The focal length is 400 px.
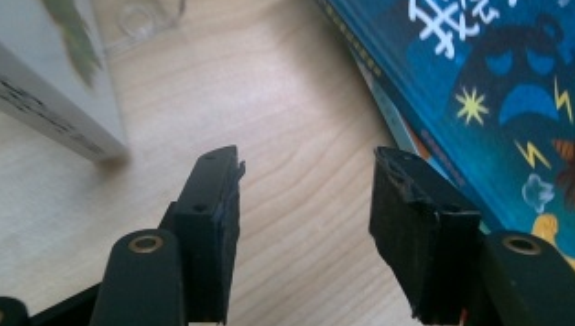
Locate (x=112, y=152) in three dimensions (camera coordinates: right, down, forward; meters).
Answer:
(-0.066, -0.004, 0.146)

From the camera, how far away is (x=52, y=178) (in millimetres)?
150

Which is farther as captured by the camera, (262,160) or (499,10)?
(499,10)

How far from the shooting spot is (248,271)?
0.163 metres

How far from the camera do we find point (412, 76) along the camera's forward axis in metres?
0.175

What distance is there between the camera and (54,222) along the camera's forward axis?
0.482ft

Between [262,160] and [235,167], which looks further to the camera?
[262,160]

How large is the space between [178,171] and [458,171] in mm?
118

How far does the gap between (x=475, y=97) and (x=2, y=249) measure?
0.202 metres

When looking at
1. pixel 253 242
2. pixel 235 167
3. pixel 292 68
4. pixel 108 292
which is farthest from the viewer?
pixel 292 68

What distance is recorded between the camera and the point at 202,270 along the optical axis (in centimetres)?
7.7

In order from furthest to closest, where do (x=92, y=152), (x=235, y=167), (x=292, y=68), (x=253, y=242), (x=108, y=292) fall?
(x=292, y=68) → (x=253, y=242) → (x=92, y=152) → (x=235, y=167) → (x=108, y=292)

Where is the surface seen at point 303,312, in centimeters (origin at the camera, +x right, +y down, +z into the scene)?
(0.6, 6.3, 16.5)

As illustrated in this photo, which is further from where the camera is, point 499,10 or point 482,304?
point 499,10

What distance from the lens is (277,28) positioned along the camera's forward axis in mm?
195

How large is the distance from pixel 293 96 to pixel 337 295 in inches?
3.64

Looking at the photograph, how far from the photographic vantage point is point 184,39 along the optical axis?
0.592ft

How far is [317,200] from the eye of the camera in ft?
0.589

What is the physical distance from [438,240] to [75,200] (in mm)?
134

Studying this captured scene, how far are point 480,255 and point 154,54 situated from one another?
0.500ft

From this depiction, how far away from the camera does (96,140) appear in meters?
0.130

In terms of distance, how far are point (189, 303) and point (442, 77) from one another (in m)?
0.148

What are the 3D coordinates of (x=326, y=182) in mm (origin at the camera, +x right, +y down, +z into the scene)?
(18, 9, 183)
